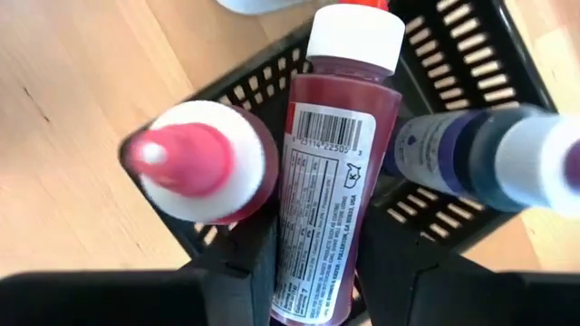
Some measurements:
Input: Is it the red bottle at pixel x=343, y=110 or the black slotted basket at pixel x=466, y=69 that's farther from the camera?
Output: That's the black slotted basket.
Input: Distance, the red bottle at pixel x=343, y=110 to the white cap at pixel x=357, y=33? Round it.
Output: About 2 cm apart.
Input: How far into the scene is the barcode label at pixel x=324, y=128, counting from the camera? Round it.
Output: It's 8 cm away.
